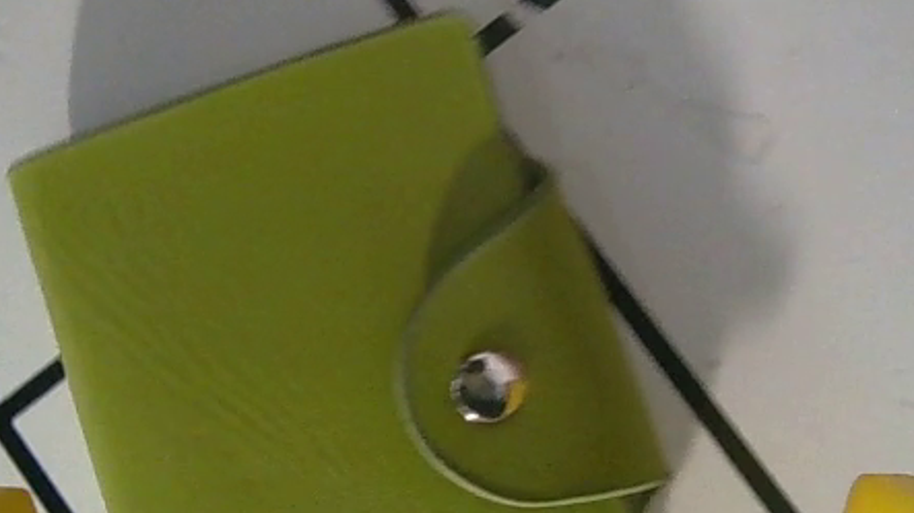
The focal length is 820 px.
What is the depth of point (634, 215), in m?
0.130
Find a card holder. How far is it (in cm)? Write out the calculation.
Location: (374, 452)
Edge pixels: (108, 503), (619, 342)
Size in pixels = sqrt((619 - 108)**2 + (503 - 342)**2) = 536 px
Actual size ~ 7.9 cm
Depth = focal length * actual size / size in pixels = 820 * 7.9 / 536 = 12.1 cm
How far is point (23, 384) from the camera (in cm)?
14.1
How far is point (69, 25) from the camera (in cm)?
14.1
